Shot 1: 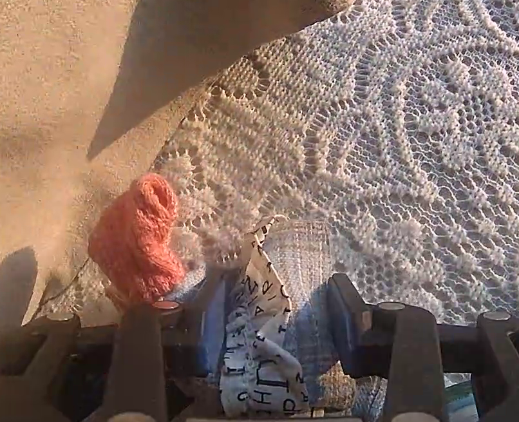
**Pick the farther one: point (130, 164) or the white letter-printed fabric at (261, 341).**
In this photo, of point (130, 164) and the white letter-printed fabric at (261, 341), the more distant one is point (130, 164).

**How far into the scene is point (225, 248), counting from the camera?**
The range from the camera to point (225, 248) is 17.9 cm.

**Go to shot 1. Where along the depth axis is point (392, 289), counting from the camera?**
From where the picture was taken, point (392, 289) is about 16.2 cm away.

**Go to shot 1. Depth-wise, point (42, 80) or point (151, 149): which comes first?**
Between point (42, 80) and point (151, 149), the lens is nearest to point (42, 80).

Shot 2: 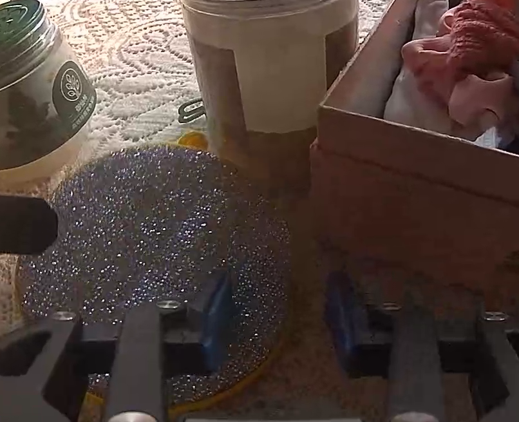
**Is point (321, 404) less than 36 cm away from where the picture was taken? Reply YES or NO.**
YES

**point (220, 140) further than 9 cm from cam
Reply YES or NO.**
YES

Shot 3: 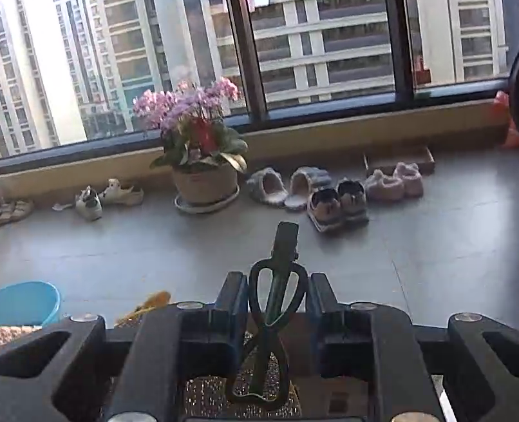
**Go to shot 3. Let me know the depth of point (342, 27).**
The depth of point (342, 27) is 191.9 cm.

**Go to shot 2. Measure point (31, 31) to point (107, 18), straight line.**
The segment joining point (31, 31) and point (107, 18) has a length of 18.9 cm.

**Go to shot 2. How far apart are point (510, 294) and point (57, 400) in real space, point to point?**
The direct distance between point (510, 294) and point (57, 400) works out to 15.0 cm.

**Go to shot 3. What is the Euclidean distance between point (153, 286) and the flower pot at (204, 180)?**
The vector from point (153, 286) to the flower pot at (204, 180) has a length of 52.4 cm.

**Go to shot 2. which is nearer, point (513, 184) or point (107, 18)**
Between point (513, 184) and point (107, 18), the one closer to the camera is point (513, 184).

